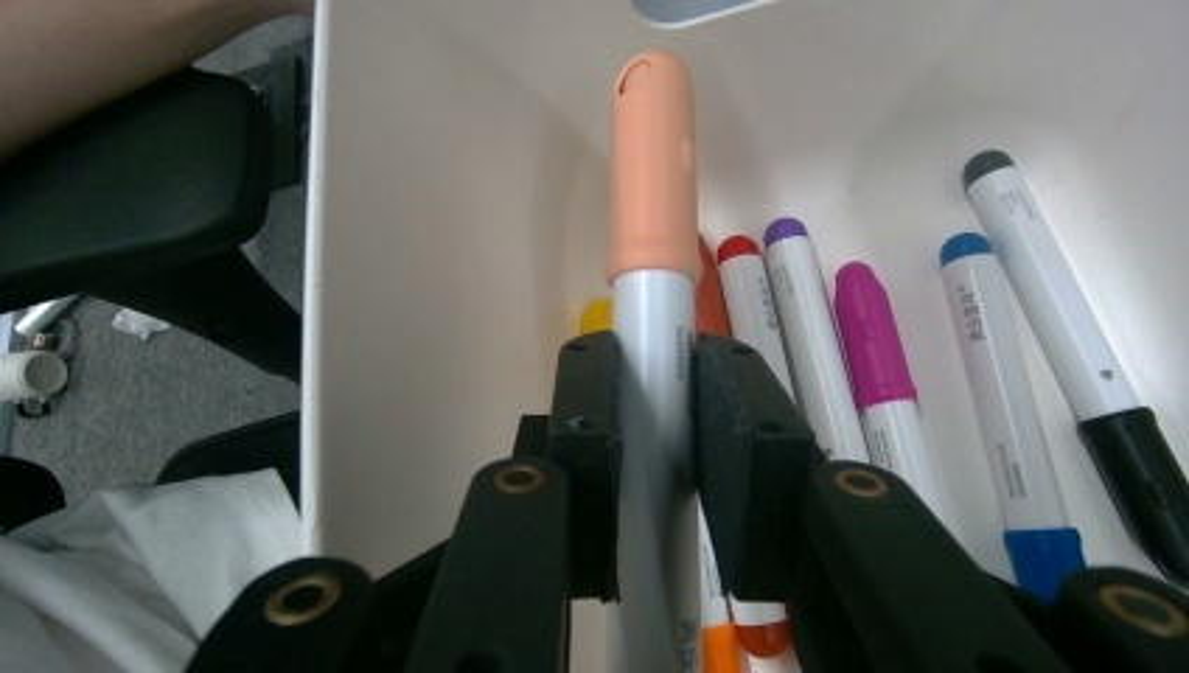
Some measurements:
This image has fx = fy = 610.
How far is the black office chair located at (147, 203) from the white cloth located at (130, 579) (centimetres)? 19.7
